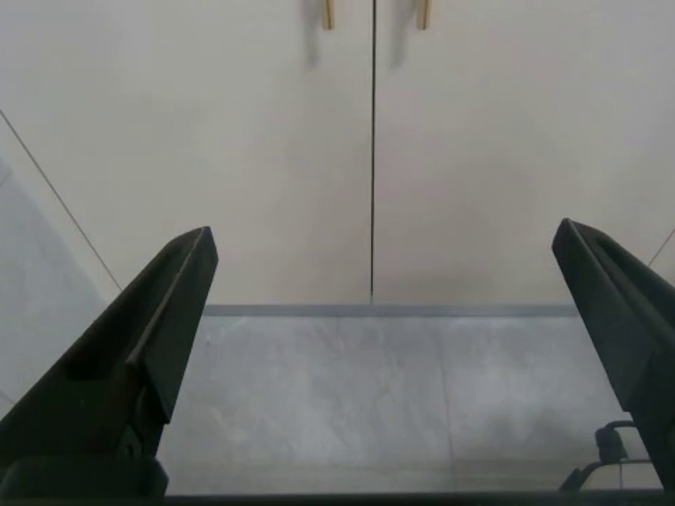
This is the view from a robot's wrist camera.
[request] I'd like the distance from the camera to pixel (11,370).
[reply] It's about 53.3 cm away.
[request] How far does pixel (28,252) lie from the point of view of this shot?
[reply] Its depth is about 55.4 cm.
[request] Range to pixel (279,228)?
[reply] I'd say 59.1 cm.
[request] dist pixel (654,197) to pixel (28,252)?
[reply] About 75.5 cm, straight-line.
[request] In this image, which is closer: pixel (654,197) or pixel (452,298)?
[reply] I'd say pixel (654,197).
